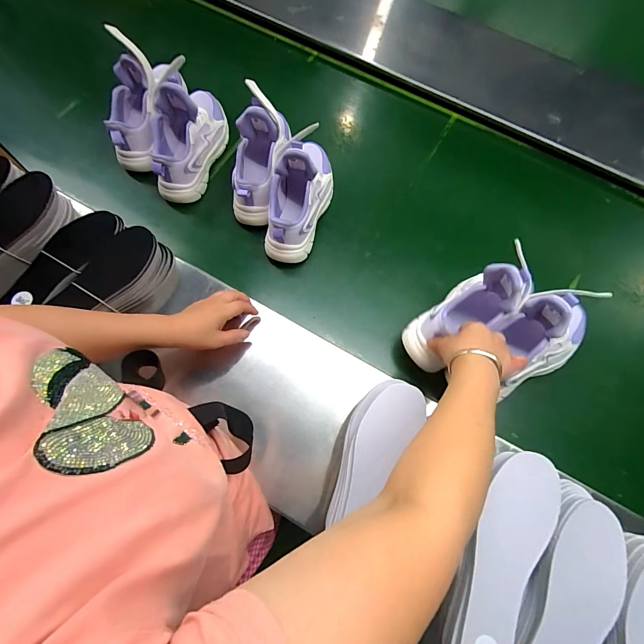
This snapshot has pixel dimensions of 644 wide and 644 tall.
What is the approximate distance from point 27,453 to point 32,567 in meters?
0.058

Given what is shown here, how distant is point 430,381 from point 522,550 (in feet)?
0.743

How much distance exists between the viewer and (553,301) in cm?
44.1

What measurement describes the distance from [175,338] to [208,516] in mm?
267

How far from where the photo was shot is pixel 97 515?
0.558ft

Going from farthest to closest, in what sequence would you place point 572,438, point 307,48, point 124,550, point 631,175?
point 307,48 → point 631,175 → point 572,438 → point 124,550

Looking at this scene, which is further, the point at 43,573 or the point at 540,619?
the point at 540,619

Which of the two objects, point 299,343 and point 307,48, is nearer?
point 299,343

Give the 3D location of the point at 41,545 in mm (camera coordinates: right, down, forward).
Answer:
(-118, 94, 146)

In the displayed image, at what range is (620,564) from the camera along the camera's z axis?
0.401 meters

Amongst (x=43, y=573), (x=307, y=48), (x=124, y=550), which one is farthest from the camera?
(x=307, y=48)

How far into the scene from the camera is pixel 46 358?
0.807 feet

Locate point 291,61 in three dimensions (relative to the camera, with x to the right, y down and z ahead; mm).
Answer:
(-68, -584, 782)

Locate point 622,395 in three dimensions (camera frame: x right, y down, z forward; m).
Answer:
(0.484, 0.117, 0.561)

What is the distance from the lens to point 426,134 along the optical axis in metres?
0.758

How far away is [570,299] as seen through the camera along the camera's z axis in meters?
0.435

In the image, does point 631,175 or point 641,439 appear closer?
point 641,439

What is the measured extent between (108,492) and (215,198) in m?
0.571

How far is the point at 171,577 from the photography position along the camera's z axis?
0.179 meters

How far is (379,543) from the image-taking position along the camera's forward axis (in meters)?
0.200

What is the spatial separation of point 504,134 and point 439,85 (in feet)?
0.604

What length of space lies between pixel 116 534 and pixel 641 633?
57.3 cm

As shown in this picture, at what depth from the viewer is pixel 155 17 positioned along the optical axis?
90.4 centimetres
